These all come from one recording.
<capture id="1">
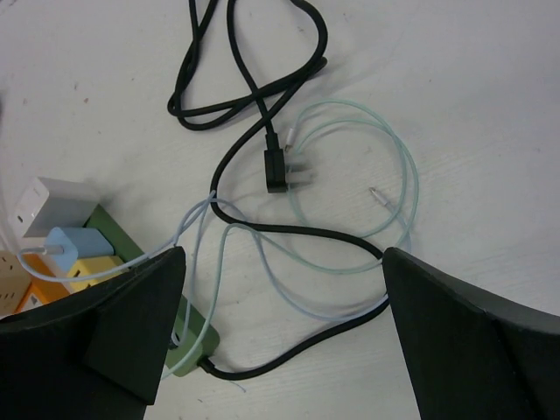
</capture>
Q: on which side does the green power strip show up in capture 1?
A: Left.
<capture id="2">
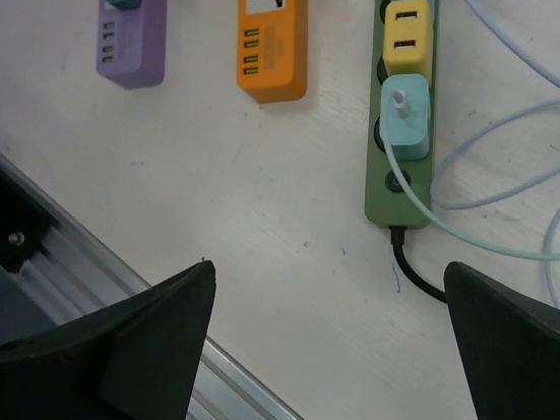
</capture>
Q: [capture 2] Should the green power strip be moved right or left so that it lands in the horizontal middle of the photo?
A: Left.
